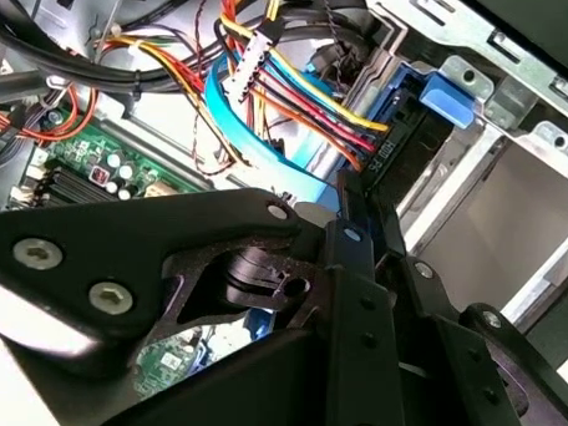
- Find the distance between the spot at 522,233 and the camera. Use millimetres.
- 215 millimetres
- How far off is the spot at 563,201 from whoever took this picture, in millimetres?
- 192 millimetres
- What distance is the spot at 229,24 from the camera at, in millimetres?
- 150 millimetres
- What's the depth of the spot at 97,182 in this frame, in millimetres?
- 321 millimetres
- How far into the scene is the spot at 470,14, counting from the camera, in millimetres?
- 131 millimetres
